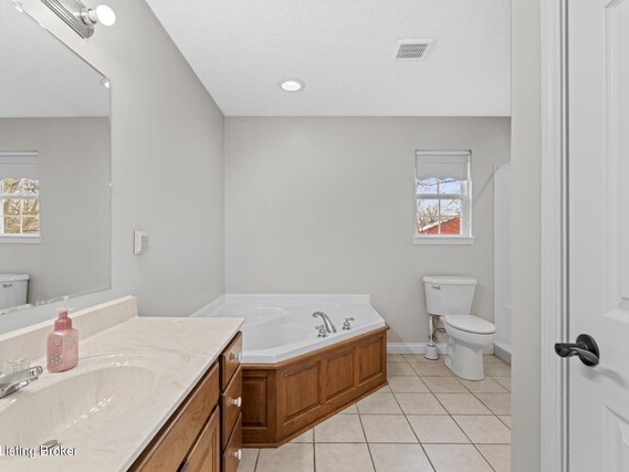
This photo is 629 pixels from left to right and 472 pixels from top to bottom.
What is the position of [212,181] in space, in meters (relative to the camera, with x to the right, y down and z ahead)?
(-0.96, -0.51, 2.87)

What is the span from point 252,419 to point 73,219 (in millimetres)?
1482

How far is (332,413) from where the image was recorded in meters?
2.18

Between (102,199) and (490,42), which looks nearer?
(102,199)

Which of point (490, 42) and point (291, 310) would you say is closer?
point (490, 42)

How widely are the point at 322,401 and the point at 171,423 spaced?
62.1 inches

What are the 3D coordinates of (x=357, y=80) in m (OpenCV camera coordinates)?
(0.35, -1.27, 2.53)

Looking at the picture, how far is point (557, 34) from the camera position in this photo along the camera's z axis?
0.91m

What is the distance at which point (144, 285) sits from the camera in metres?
1.68

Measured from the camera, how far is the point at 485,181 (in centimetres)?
333

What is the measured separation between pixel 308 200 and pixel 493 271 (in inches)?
82.3

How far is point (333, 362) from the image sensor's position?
2217 mm

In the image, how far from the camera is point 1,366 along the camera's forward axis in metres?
0.85

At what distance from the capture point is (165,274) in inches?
75.7

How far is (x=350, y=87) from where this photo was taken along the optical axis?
2659 millimetres

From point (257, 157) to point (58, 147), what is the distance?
226 cm

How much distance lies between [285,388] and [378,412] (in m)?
0.78

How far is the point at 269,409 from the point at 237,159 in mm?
2378

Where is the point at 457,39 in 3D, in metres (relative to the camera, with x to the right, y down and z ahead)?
(0.92, -1.28, 2.03)

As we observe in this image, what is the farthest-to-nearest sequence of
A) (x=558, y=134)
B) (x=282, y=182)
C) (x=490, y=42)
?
(x=282, y=182), (x=490, y=42), (x=558, y=134)

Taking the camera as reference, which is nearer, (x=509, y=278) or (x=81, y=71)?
(x=81, y=71)

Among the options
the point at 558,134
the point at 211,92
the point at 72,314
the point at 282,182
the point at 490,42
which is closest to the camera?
the point at 558,134

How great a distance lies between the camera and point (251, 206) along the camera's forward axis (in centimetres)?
325
